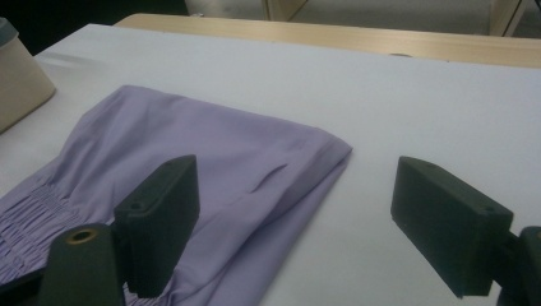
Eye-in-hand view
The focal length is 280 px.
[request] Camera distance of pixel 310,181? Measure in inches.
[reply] 7.7 in
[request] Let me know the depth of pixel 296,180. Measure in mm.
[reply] 186 mm
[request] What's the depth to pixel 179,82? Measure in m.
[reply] 0.337 m
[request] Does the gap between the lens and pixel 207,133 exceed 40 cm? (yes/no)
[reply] no
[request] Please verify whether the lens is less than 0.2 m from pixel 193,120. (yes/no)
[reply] no
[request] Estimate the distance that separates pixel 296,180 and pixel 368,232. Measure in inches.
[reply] 2.2 in
